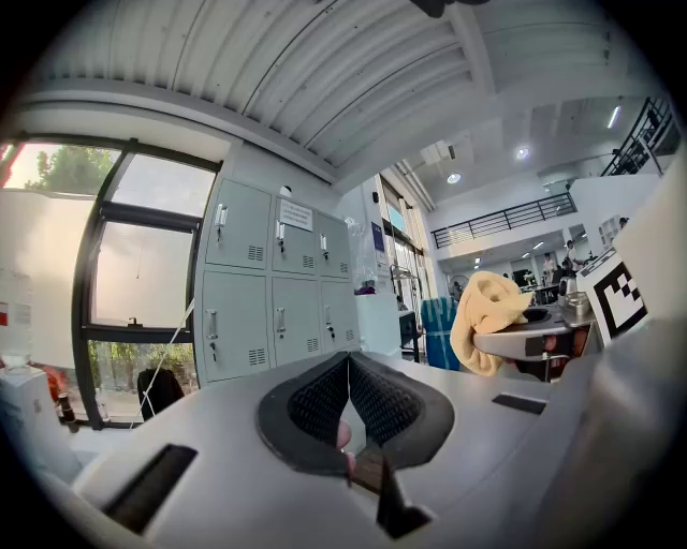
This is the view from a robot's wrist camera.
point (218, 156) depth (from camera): 103.1 centimetres
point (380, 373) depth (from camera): 7.9 centimetres
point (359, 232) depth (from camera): 152.2 centimetres
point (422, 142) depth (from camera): 121.5 centimetres
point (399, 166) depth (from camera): 479.9 centimetres
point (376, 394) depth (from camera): 7.6 centimetres
